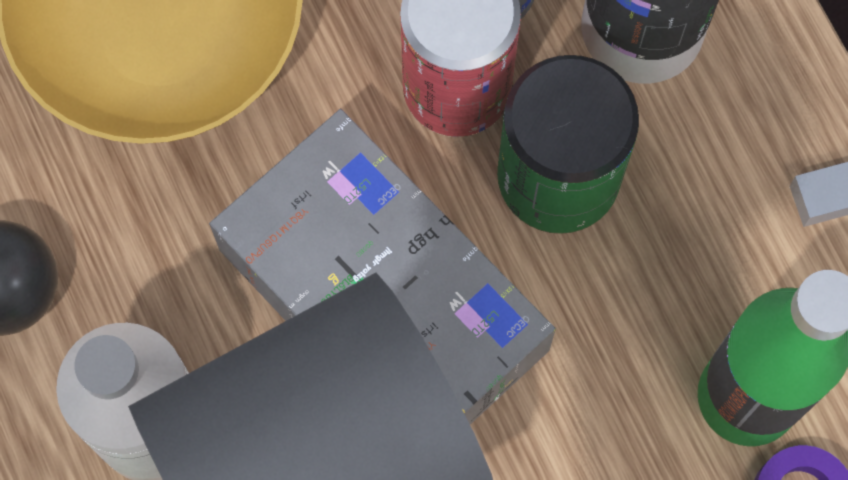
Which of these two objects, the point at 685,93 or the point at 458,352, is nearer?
the point at 458,352

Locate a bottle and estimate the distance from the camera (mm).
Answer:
[112,385], 944 mm

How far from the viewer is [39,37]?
3.775 feet

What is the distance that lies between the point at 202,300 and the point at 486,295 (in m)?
0.177

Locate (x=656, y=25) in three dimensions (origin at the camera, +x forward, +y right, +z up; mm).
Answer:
(1077, 131, 121)

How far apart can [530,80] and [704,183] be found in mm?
158

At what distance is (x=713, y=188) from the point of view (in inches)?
45.26

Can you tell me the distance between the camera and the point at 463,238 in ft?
3.537

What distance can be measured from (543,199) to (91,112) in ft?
0.907

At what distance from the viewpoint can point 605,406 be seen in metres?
1.114

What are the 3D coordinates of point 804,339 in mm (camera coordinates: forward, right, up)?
(915, 182, -47)

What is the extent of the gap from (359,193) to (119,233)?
157 mm

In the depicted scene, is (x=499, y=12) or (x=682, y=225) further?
(x=682, y=225)

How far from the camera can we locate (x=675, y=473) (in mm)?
1103

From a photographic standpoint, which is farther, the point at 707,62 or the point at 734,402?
the point at 707,62

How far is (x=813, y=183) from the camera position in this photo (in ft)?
3.706

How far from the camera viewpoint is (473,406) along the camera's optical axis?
3.472 feet

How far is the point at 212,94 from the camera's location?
1155 mm
